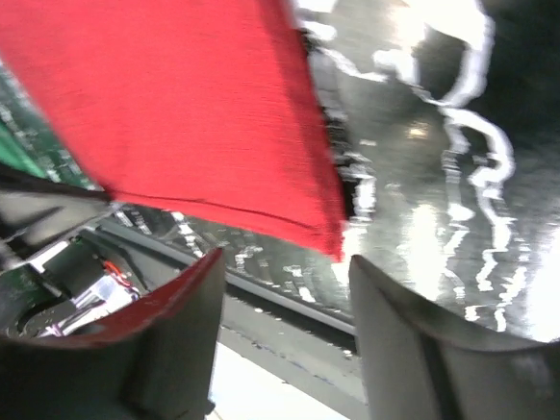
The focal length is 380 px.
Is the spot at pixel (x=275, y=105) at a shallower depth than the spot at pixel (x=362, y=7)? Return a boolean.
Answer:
false
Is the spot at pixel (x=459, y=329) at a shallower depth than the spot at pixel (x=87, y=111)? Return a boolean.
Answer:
true
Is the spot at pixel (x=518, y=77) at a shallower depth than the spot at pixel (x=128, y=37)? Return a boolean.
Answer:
true
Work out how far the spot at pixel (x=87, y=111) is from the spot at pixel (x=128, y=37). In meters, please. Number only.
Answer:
0.100
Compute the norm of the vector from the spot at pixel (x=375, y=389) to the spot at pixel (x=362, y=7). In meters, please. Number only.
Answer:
0.112
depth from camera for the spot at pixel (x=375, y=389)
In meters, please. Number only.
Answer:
0.102
